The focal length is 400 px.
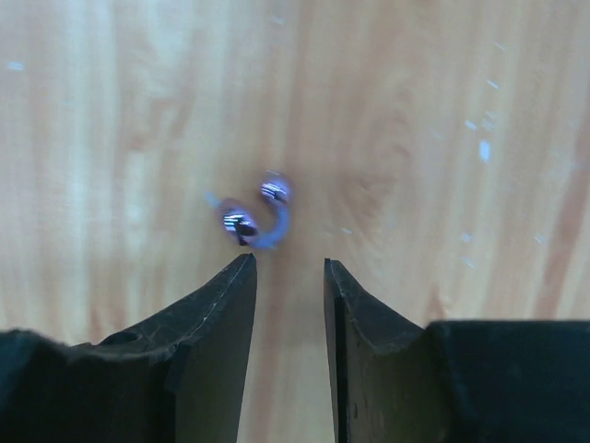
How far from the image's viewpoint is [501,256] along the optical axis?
0.182 m

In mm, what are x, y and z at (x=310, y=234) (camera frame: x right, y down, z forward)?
(6, 5, 159)

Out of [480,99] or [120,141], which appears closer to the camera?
[120,141]

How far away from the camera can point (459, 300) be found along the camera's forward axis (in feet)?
0.601

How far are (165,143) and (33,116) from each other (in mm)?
41

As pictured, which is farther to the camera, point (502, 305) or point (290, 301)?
point (502, 305)

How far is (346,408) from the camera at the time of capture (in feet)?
0.279

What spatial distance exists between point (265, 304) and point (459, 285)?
0.090m

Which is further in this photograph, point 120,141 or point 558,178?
point 558,178

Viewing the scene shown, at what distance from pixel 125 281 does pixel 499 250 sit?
0.161 m

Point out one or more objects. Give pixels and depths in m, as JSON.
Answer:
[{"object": "tabletop", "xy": [517, 185], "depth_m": 0.174}]

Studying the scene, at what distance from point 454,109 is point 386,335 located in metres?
0.116

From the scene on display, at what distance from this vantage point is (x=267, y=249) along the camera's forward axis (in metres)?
0.156

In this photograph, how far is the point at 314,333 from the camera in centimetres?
17.1

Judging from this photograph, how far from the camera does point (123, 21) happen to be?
0.126 m

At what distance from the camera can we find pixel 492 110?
162mm

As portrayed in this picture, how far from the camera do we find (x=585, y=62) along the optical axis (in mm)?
165

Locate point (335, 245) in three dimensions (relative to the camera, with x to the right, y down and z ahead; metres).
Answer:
(0.017, 0.010, 0.162)
